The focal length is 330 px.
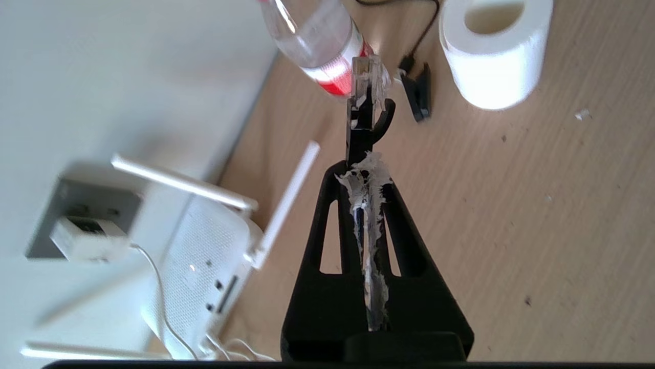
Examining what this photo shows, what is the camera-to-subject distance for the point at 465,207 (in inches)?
12.93

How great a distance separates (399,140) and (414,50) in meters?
0.108

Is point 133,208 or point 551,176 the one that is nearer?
point 551,176

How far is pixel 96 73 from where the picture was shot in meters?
0.334

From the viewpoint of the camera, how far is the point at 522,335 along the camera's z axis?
0.943 feet

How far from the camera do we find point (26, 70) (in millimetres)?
295

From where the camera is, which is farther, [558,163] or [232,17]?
[232,17]

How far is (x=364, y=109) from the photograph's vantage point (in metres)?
0.108

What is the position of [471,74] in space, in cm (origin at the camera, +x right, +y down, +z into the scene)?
(12.2, -9.6, 27.8)

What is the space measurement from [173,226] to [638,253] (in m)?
0.512

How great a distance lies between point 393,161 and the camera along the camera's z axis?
373 mm

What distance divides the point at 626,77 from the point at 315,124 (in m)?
0.312

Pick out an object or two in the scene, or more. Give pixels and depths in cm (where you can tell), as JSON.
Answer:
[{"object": "router", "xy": [202, 266], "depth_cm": 44.6}, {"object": "ethernet cable", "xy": [364, 110]}]

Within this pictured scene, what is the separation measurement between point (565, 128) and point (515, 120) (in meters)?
0.042

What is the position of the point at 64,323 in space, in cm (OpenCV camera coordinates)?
(-31.9, 16.3, 40.0)

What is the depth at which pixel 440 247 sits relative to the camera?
33.3 cm

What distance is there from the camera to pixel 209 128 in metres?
0.456

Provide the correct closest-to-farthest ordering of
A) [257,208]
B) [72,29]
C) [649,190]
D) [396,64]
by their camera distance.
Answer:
[649,190]
[72,29]
[396,64]
[257,208]
